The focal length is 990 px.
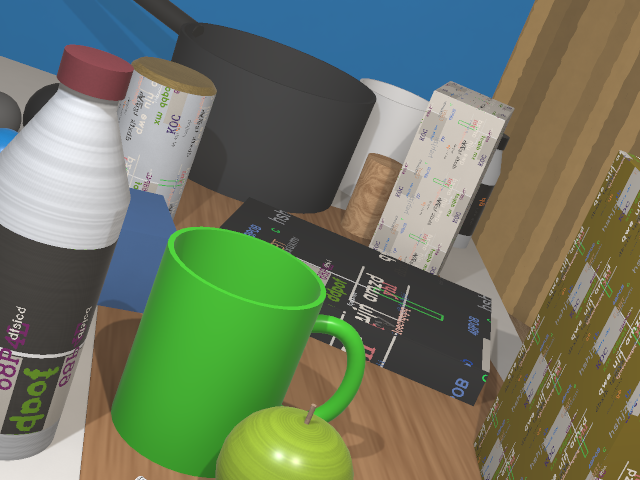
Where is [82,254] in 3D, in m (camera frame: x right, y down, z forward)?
(-0.103, 0.006, 0.428)

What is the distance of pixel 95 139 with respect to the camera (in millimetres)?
419

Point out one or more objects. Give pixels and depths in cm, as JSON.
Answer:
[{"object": "bottle", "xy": [57, 241], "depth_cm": 42.0}, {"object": "mug", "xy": [221, 346], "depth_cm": 47.4}]

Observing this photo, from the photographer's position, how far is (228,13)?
1167mm

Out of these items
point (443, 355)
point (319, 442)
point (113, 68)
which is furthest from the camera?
point (443, 355)

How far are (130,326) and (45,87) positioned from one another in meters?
0.29

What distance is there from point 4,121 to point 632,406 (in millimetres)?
553

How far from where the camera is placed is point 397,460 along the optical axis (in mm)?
587

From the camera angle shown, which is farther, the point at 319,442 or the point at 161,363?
the point at 161,363

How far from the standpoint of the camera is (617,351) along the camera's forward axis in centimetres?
48.0

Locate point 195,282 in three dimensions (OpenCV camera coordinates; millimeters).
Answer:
(-59, 20, 470)

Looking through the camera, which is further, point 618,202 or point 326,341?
point 326,341

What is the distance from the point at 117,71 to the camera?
1.353 feet

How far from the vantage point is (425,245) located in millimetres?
845

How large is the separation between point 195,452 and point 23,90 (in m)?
0.59

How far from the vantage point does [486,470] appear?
0.60 m

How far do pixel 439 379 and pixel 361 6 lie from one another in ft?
2.00

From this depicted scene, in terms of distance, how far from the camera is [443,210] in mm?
834
